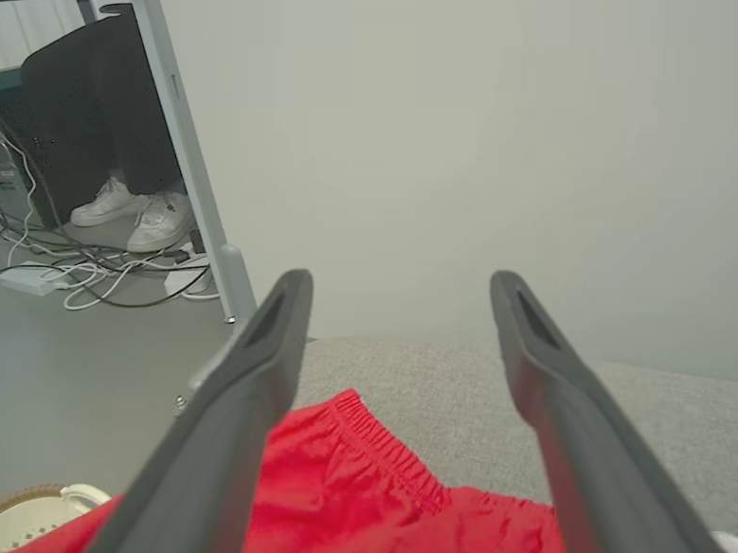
- So how far away from us is the point at 564,392 in this picture (inches)? Digits only.
= 2.7
- So how far away from us is the point at 732,482 in this picture (inches)? Digits only.
= 7.7
- So how far away from us is the white power strip near 29,279 in this picture (inches)? Digits only.
= 51.6
- So how far away from us is the point at 531,353 in this picture (inches)? Digits only.
= 3.0
- So how far away from us is the point at 1,89 in this picture (inches)? Digits only.
= 53.2
- So how far away from us is the point at 119,243 in this picture (inches)? Digits only.
= 56.8
- How much distance separates the camera from the point at 269,119 (inches)? Digits only.
= 24.4
